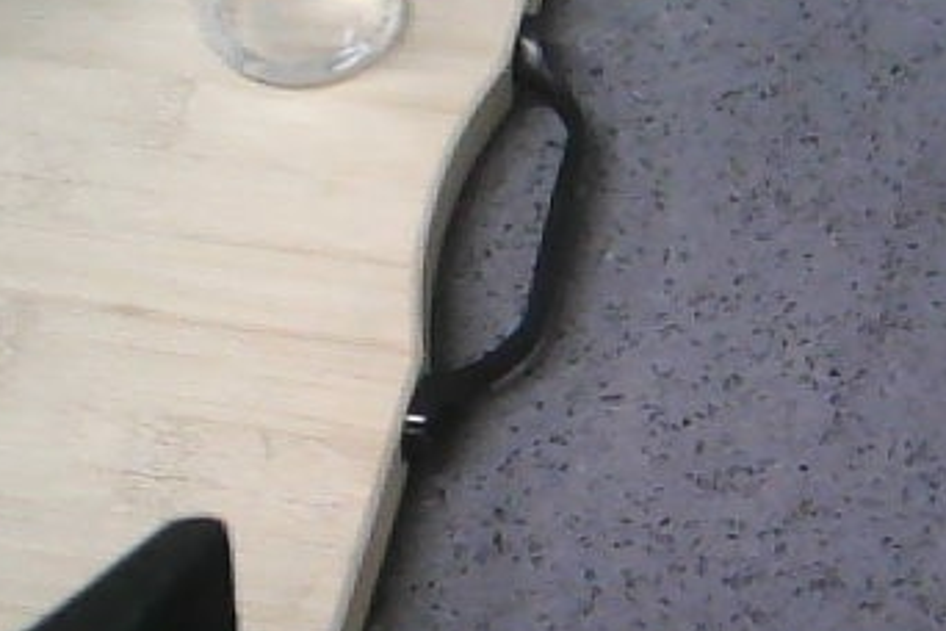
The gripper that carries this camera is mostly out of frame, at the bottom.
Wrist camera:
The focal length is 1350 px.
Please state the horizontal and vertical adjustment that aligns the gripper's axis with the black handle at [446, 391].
43mm to the left, 49mm down
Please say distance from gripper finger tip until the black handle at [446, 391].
153mm
